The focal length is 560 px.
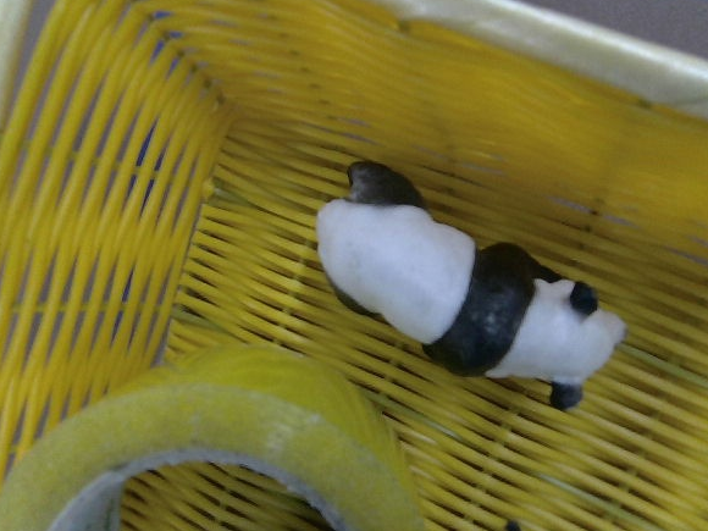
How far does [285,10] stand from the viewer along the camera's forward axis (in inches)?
4.93

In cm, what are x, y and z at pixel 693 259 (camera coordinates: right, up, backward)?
(9.5, 0.2, -15.9)

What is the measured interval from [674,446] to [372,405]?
0.088m

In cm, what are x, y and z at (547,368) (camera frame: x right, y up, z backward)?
(4.5, -2.4, -13.2)

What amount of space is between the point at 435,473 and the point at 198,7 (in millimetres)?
149

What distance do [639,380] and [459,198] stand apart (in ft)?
0.242

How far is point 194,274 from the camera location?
0.188m

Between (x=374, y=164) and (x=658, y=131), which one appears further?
(x=374, y=164)

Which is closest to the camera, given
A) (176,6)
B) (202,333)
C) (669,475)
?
(176,6)

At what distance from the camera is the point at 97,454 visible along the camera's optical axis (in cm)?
11.8

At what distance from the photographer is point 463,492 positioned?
0.175 meters

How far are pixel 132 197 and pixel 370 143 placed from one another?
2.89 inches

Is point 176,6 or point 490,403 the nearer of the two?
point 176,6

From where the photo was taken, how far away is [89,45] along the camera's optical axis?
14.0 centimetres

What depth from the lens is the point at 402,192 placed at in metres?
0.145

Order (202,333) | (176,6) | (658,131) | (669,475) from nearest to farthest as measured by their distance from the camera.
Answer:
(658,131)
(176,6)
(669,475)
(202,333)

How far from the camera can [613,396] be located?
0.547 feet

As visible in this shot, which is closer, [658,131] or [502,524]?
[658,131]

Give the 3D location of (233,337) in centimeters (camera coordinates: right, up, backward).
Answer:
(-4.0, -2.4, -18.6)

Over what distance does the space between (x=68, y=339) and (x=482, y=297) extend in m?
0.120

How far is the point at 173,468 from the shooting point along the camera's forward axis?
0.630 feet

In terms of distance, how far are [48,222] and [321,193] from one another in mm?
79

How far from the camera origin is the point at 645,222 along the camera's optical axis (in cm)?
15.6
